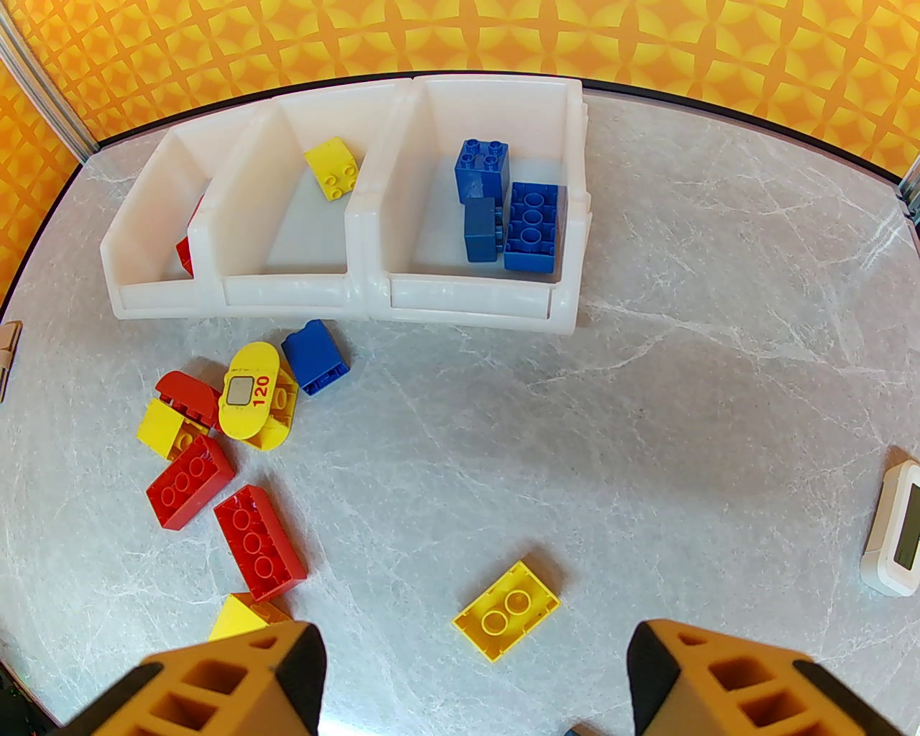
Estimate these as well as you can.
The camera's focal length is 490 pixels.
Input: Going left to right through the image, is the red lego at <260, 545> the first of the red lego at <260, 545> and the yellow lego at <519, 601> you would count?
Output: yes
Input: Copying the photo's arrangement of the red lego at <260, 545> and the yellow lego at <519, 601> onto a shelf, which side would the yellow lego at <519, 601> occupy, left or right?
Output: right
